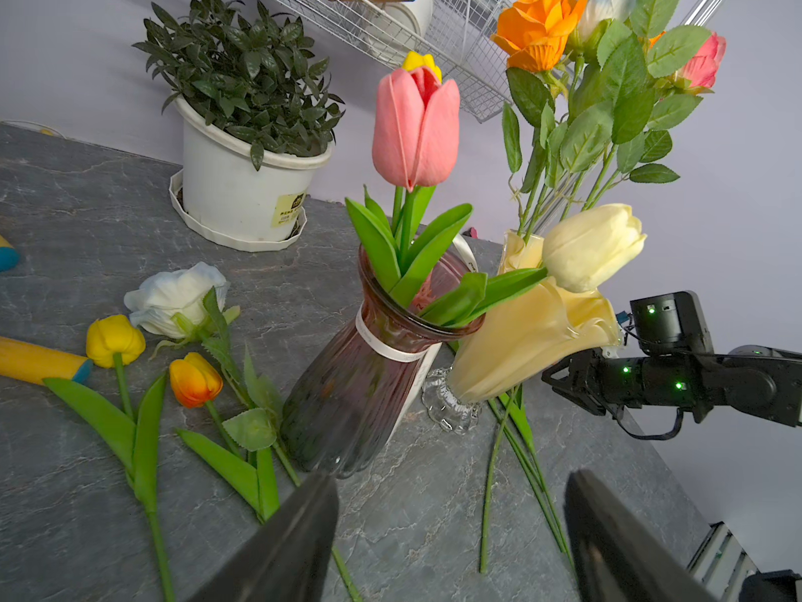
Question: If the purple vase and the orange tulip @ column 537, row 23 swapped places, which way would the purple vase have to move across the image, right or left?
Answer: Right

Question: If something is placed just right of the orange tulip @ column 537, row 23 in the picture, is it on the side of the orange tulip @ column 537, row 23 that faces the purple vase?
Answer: No

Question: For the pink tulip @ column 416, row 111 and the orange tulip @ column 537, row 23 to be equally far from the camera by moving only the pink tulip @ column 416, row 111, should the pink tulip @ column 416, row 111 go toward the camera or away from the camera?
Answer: Away from the camera

